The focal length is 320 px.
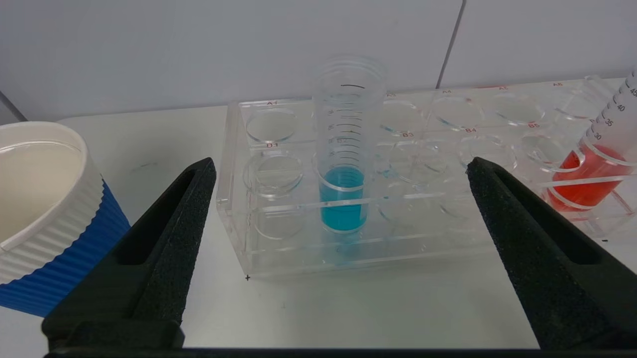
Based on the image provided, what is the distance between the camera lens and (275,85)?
0.996ft

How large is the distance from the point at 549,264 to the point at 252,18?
0.252 metres

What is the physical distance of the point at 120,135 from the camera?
28.8 cm

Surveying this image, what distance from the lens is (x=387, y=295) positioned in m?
0.193

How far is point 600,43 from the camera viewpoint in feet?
1.020

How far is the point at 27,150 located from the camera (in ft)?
0.572

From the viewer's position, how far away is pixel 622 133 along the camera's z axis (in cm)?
15.7

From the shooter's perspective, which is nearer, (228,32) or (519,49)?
(228,32)

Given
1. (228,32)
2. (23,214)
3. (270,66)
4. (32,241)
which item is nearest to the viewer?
(32,241)

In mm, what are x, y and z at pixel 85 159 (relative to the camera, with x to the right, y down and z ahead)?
(-103, -8, 143)

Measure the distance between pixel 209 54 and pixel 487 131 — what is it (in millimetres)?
239

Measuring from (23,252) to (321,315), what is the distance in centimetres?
14.3

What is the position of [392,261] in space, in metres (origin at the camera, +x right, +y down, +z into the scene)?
(0.049, 0.054, 0.206)

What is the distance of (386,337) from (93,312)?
0.511 feet

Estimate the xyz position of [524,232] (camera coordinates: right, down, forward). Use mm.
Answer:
(56, 15, 85)

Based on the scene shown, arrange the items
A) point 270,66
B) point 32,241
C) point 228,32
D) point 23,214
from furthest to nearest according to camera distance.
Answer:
point 270,66 > point 228,32 > point 23,214 > point 32,241

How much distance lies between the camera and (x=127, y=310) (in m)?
0.062

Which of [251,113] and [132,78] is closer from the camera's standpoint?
[251,113]

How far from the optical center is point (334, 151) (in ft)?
0.639

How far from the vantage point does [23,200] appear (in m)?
0.172

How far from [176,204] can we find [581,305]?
10.2cm

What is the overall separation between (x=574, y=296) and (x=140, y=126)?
32.5cm
